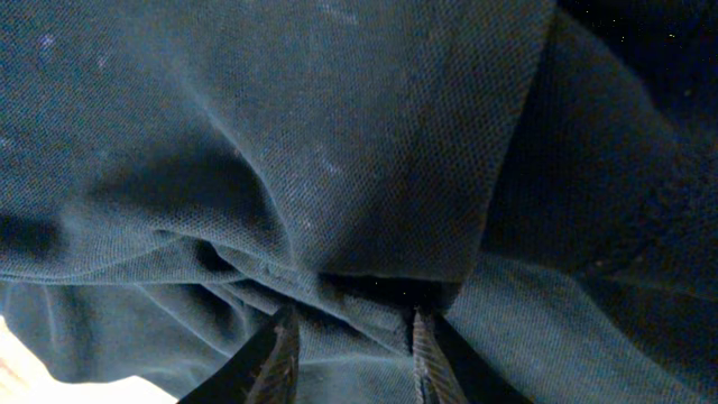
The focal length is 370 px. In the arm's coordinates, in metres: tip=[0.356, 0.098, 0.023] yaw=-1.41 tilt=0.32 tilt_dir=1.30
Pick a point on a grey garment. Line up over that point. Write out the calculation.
Grey garment: pixel (338, 157)
Going straight down, the gripper lands at: (361, 321)
Error right in the image ~ -0.004 m
Error up in the image ~ 0.046 m
Image right, in the arm's axes = (cos(yaw), sin(yaw)) = (cos(-1.41), sin(-1.41)) = (0.160, -0.987)
Image up, in the arm's axes = (-sin(yaw), cos(yaw)) = (0.987, 0.160)
Move = error right * image right + error up * image up = -0.004 * (0.160, -0.987) + 0.046 * (0.987, 0.160) = (0.045, 0.011) m
Target = tip + move = (0.356, 0.098) + (0.045, 0.011) = (0.401, 0.109) m
Distance to move = sqrt(0.045**2 + 0.011**2) = 0.046 m
Already lined up (within 0.02 m)? 0.046 >= 0.02, so no
